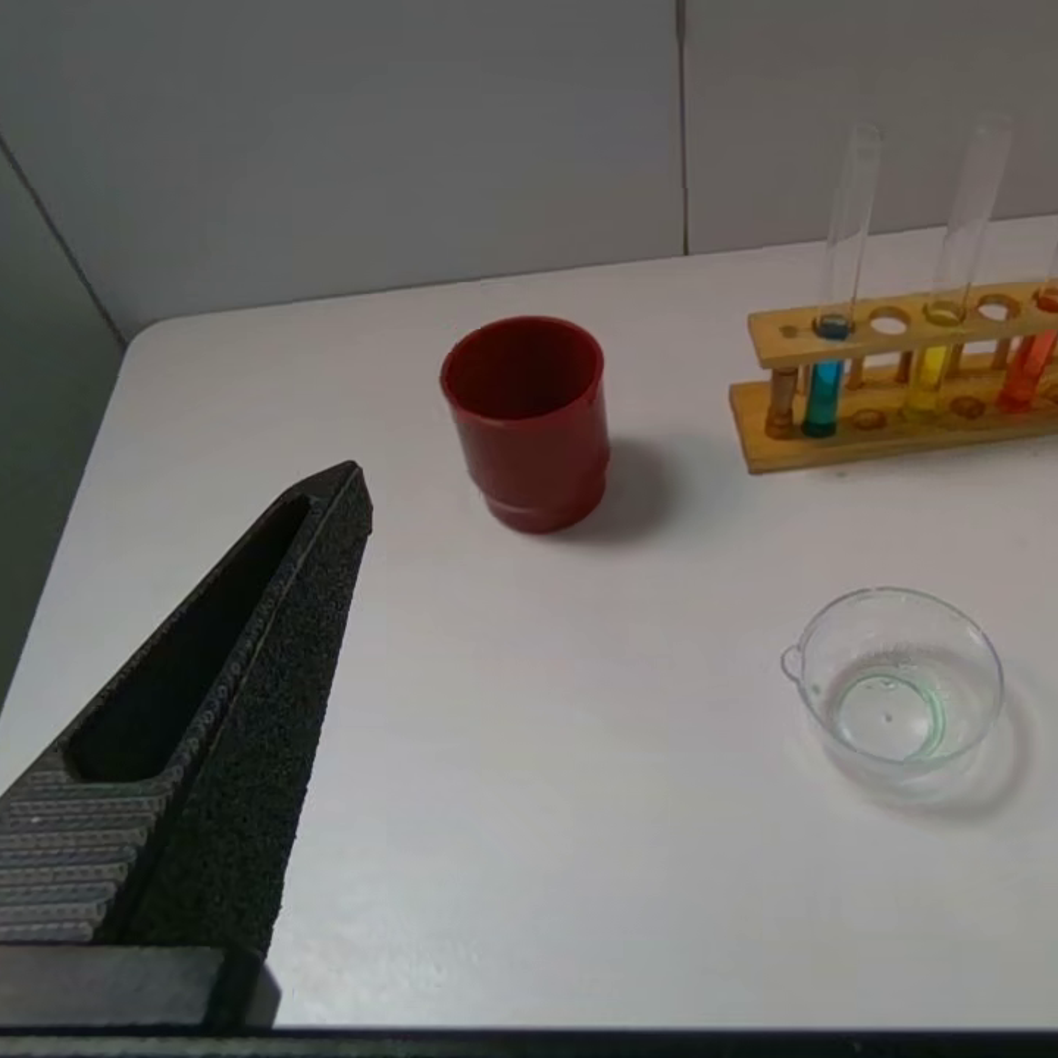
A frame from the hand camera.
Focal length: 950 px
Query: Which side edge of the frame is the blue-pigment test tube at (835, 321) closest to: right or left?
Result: right
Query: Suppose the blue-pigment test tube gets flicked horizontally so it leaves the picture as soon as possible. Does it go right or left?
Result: right
